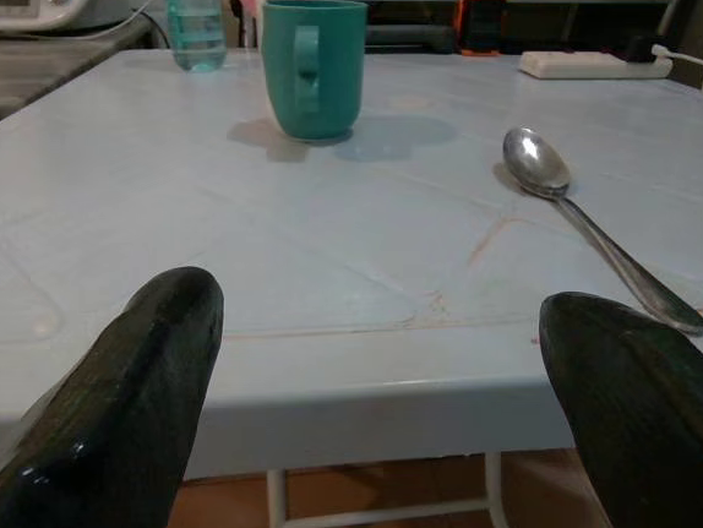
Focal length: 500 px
Query: Looking at this photo, what's the depth of the mug located at (310, 65)?
Result: 32.8 cm
Query: Looking from the camera, how much further away is point (470, 109) than point (118, 185)?
Result: 17.3 cm
Query: Of point (180, 226) and point (20, 10), which sits deeper in the scene?
Result: Point (20, 10)
Query: What's the z-distance of point (14, 241) from the camera?
Result: 24.7 cm
Query: Report the point-to-point distance between the mug located at (310, 65) and point (14, 241).
Result: 20.3 cm
Query: From the camera, how far is point (486, 355)?
Result: 18.8 cm
Query: Say the depth of point (627, 509).
Result: 7.2 cm
Query: dist point (627, 509) to point (118, 185)?
Result: 31.4 cm
